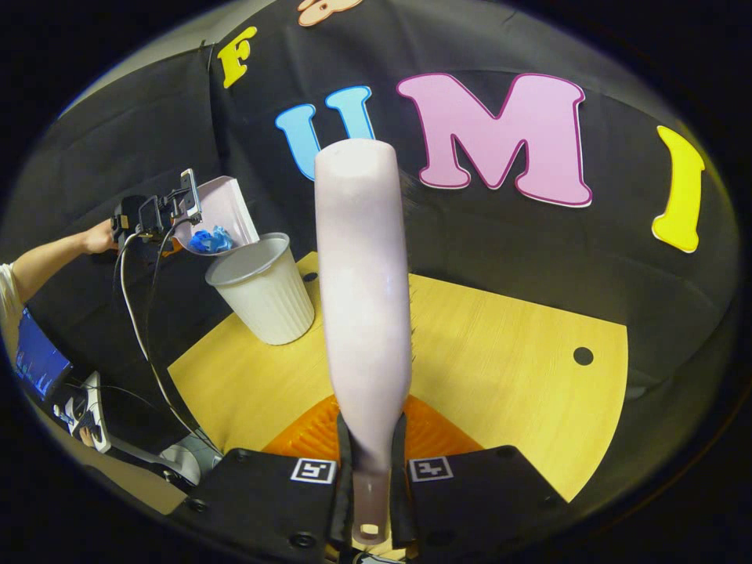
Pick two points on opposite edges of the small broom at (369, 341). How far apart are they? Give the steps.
Physical size: about 3.5 cm
Opposite edges: (326, 345), (410, 338)
Size in the image = sqrt((410 - 326)^2 + (345 - 338)^2) = 84 px
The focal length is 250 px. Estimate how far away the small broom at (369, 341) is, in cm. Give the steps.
Distance from the camera = focal length * physical size / size in the image = 250 * 3.5 / 84 = 10.4 cm
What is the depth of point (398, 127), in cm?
42.2
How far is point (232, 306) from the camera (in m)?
0.49
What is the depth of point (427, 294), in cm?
60.3
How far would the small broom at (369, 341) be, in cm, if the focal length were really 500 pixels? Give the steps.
Distance from the camera = focal length * physical size / size in the image = 500 * 3.5 / 84 = 20.8 cm
